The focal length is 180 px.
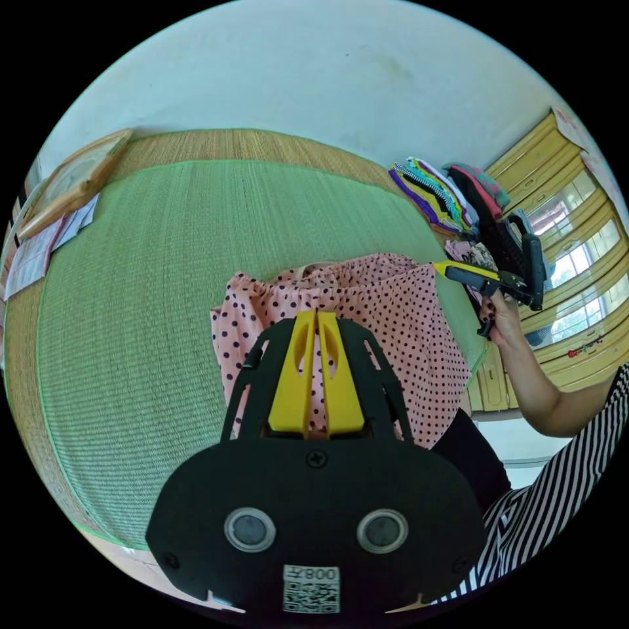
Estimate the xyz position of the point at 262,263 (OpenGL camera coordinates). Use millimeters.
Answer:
(-102, 109, -331)

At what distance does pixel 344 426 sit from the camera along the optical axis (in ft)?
0.205

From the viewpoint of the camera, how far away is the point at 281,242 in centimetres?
36.4

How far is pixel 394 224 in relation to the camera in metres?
0.597

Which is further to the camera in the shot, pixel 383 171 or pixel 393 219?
pixel 383 171

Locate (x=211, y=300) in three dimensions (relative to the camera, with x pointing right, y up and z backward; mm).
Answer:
(-171, 33, -273)

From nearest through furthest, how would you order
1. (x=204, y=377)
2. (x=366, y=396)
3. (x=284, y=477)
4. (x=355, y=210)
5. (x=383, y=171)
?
(x=284, y=477) < (x=366, y=396) < (x=204, y=377) < (x=355, y=210) < (x=383, y=171)

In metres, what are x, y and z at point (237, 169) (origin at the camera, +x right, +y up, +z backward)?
(-0.222, 0.425, -0.387)

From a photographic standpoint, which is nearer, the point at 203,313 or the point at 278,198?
the point at 203,313

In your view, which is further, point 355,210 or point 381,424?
point 355,210

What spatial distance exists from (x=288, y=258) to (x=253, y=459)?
357 mm

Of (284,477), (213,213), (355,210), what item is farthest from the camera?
(355,210)

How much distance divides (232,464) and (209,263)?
1.087ft

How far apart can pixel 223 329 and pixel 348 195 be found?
1.912 feet

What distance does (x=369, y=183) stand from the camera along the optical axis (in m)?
0.657

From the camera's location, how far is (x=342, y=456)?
0.157 ft

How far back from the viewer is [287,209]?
0.404 meters

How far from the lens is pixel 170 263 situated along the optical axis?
260mm

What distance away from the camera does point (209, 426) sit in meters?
0.212

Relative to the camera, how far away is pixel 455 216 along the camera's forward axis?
0.694 meters

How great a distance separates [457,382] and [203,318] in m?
0.580

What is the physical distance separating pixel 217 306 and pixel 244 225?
0.199 m

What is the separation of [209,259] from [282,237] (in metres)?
0.157
